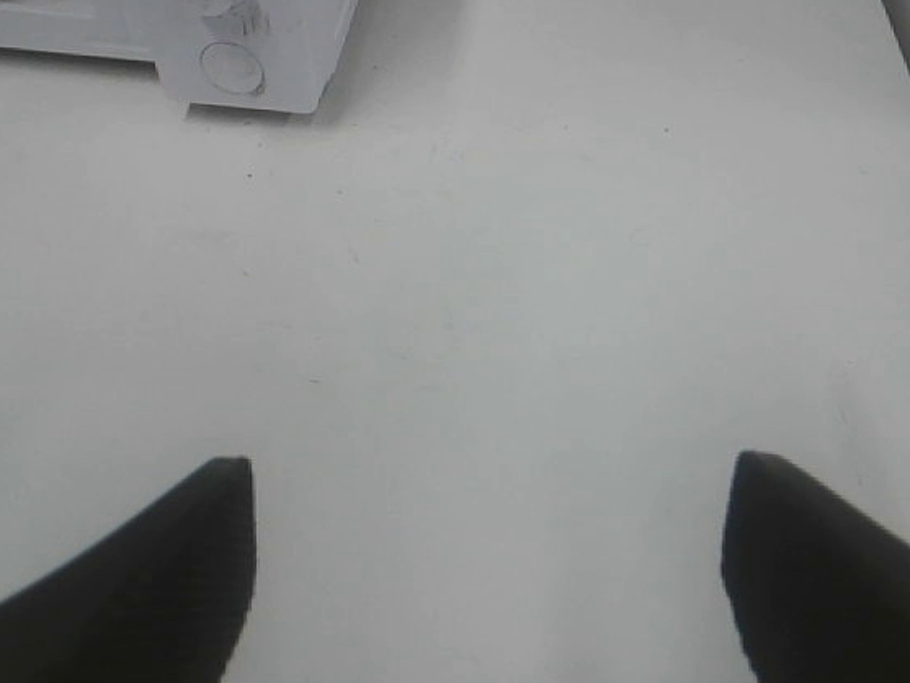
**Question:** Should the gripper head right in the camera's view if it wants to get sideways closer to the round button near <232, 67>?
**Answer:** no

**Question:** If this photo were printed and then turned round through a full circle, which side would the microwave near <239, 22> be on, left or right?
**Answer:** left

